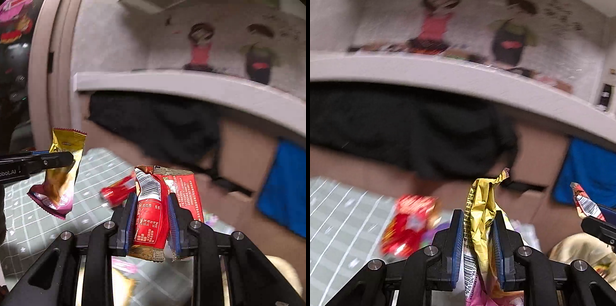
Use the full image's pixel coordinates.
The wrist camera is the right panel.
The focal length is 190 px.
Question: Compute the depth of the red can @ (404, 230) in camera coordinates.
1) 293 mm
2) 122 mm
3) 189 mm
4) 454 mm
Answer: 1

Question: Is the yellow-and-pink snack wrapper @ (482, 234) set back farther from the camera than the surface at (401, 58)?
1) No
2) Yes
Answer: 1

Question: Estimate the distance from the camera to the surface at (559, 282).
1) 123 mm
2) 57 mm
3) 264 mm
Answer: 2

Question: What distance separates the surface at (432, 32) from the camera?
1) 771 mm
2) 467 mm
3) 283 mm
Answer: 1

Question: Is the surface at (502, 216) farther from the camera than the surface at (436, 220)?
1) No
2) Yes
Answer: 1

Question: In this image, is the surface at (354, 160) over 300 mm away from the camera?
1) Yes
2) No
Answer: 1

Question: Compute the norm of the vector from the red can @ (404, 230) to the yellow-and-pink snack wrapper @ (482, 234).
1) 511 mm
2) 245 mm
3) 1064 mm
Answer: 2

